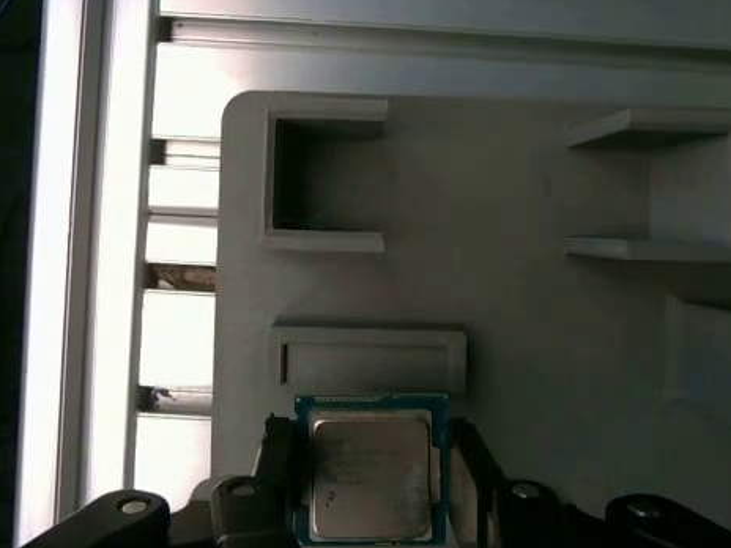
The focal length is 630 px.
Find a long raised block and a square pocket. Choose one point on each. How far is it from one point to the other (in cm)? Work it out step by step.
Long raised block: pixel (369, 358), depth ≈ 18.5 cm
Square pocket: pixel (325, 178), depth ≈ 19.3 cm
Offset in the image plane ≈ 5.5 cm
Depth offset = 19.3 - 18.5 = 0.8 cm
Straight-line distance = √(offset in the image plane² + depth offset²) = √(5.5² + 0.8²) = 5.6 cm
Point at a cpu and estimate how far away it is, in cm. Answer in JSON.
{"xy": [369, 477], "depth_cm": 14.9}
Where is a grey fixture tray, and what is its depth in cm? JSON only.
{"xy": [530, 339], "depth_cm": 19.4}
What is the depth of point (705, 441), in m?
0.20
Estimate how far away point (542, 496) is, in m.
0.11
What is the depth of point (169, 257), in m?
0.20
